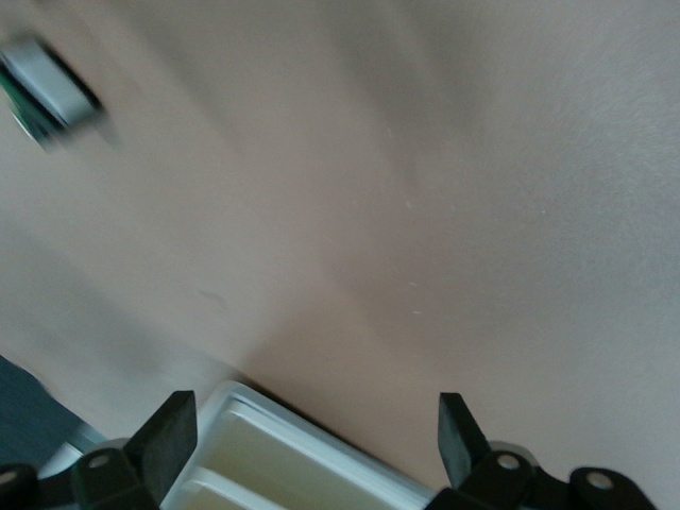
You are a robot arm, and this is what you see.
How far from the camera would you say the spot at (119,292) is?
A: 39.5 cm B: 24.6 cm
A

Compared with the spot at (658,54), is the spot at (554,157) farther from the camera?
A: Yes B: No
A

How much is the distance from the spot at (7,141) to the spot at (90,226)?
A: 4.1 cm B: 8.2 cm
B

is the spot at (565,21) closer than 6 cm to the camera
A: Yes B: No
B

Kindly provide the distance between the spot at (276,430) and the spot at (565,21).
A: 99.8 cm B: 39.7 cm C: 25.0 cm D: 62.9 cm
B

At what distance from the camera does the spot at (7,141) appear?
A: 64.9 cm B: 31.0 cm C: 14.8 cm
B

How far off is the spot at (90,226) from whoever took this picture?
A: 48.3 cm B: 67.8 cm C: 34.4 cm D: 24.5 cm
C

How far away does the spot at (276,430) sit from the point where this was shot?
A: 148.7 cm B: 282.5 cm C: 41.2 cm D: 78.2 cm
C

